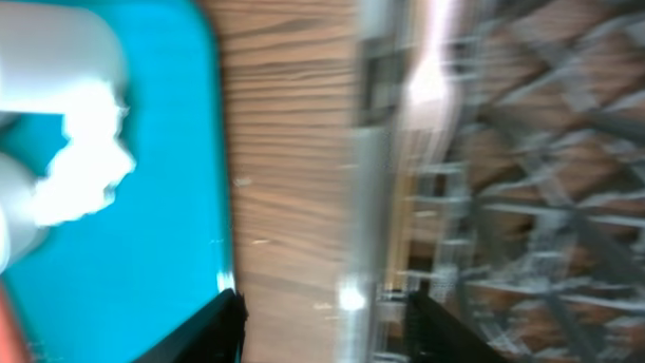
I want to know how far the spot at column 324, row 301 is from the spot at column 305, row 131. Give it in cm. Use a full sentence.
Going straight from the spot at column 324, row 301 to the spot at column 305, row 131 covers 13.4 cm.

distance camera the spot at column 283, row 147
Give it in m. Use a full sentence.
Along the camera's viewing axis, the spot at column 283, row 147 is 0.240 m out.

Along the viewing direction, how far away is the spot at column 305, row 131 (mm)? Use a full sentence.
From the viewpoint of this photo, the spot at column 305, row 131 is 233 mm away.

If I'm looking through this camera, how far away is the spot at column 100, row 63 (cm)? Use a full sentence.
From the lens, the spot at column 100, row 63 is about 23.1 cm away.

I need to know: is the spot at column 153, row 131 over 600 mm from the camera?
Nope.

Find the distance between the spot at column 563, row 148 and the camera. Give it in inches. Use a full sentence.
The spot at column 563, row 148 lies at roughly 7.6 in from the camera.

